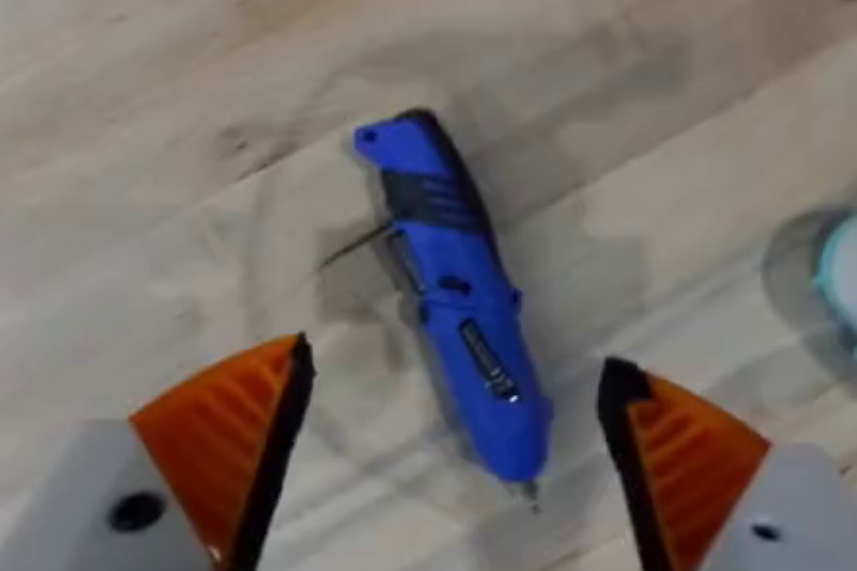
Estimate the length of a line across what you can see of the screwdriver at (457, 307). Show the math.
True size ≈ 5.1 cm
Edges: (420, 322), (511, 286)
Size in pixels = √((511 - 420)² + (322 - 286)²) = 98 px
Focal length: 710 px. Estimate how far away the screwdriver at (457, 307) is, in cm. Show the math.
Depth = focal length × true size / size in pixels = 710 × 5.1 / 98 = 36.9 cm
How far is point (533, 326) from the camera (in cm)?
40.5
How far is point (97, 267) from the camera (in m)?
0.37
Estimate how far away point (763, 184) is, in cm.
41.0
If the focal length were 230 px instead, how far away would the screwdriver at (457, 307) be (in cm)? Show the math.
Depth = focal length × true size / size in pixels = 230 × 5.1 / 98 = 12.0 cm
